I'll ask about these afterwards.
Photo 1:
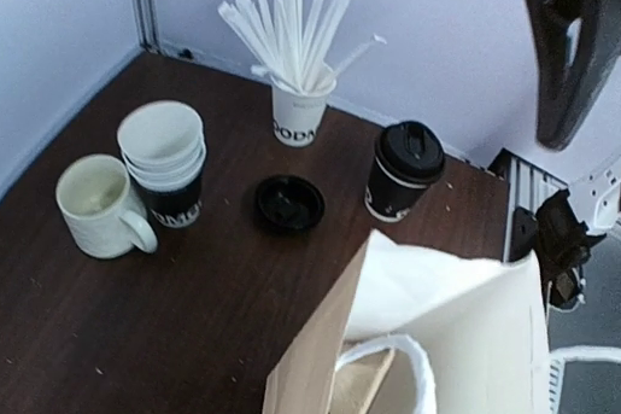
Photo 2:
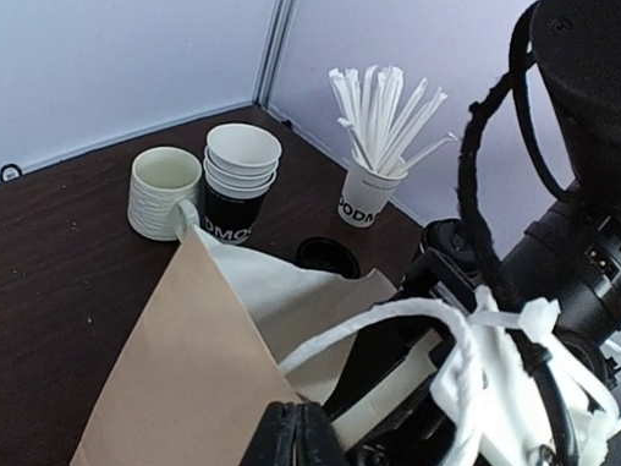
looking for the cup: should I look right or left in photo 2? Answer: left
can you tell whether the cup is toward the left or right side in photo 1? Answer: right
